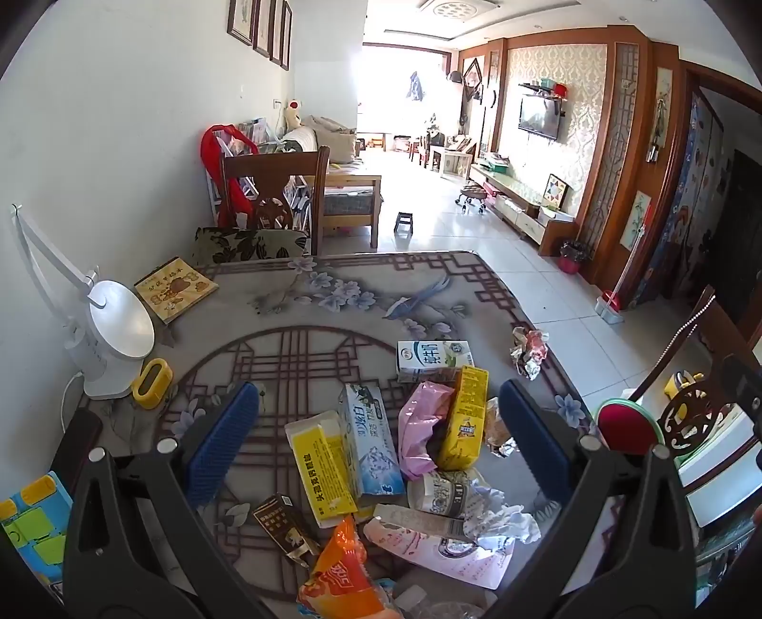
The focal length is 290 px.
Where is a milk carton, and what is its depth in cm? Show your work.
Location: (431, 359)
Edges: (396, 362), (473, 360)
Size in the image = √((473 − 396)² + (362 − 360)²) = 77 px
Physical size ≈ 11.2 cm
Distance from the camera = focal length × physical size ÷ size in the image = 290 × 11.2 ÷ 77 = 42.2 cm
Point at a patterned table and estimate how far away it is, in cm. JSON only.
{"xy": [333, 295], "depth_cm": 57.5}
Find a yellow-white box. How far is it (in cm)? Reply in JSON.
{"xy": [322, 468], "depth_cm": 26.4}
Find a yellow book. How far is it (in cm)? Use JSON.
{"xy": [174, 287], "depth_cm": 55.2}
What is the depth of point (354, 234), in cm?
244.0
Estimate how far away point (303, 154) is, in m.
0.876
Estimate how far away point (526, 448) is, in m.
0.081
